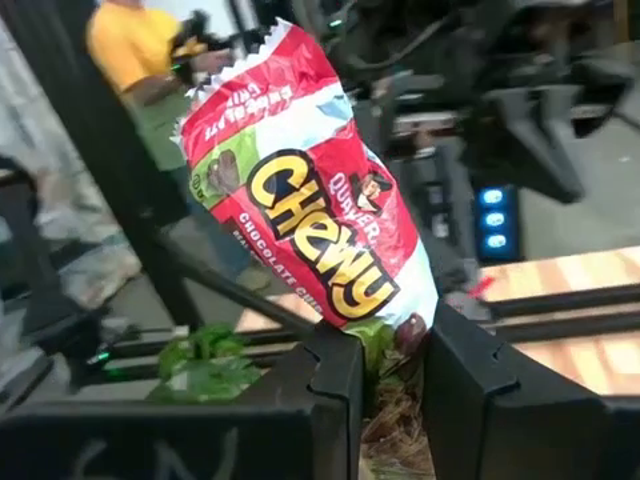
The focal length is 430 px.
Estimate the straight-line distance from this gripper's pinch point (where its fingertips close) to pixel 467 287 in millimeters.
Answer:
573

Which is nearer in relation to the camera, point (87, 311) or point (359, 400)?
point (359, 400)

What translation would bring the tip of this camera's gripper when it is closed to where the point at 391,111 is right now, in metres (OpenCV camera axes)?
(0.025, -0.096, 0.154)

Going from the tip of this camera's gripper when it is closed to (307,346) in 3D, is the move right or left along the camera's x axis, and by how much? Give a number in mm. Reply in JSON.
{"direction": "left", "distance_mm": 21}

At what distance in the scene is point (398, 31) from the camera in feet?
1.165

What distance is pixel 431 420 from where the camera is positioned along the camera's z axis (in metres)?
0.086

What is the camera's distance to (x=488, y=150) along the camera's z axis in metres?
0.282

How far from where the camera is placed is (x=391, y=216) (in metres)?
0.080

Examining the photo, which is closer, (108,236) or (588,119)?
(588,119)

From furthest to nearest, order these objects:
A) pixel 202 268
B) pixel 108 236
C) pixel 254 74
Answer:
pixel 108 236 > pixel 202 268 > pixel 254 74

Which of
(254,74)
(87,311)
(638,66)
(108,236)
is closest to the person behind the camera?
(254,74)

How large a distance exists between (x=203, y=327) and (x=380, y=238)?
607mm

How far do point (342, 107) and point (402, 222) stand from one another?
0.078ft

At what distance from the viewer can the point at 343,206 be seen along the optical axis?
0.253ft

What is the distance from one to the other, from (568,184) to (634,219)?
2.350 metres

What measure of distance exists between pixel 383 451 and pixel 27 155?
3176 millimetres

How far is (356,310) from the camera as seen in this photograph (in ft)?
0.262

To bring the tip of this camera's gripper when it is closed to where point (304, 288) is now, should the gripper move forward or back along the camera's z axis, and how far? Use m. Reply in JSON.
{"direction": "back", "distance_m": 0.028}

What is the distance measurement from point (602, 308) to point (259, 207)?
2.209 feet

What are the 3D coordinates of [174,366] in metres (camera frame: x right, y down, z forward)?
(-0.192, 0.167, 0.591)

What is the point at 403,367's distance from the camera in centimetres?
8.6

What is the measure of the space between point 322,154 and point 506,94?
22.8cm

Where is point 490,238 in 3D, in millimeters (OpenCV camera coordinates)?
(786, -10, 1949)

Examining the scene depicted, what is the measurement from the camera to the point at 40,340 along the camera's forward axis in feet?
2.426

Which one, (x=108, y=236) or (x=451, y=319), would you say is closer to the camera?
(x=451, y=319)

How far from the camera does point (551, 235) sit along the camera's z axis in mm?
2185

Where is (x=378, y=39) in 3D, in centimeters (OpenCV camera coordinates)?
(5.0, -17.2, 36.8)
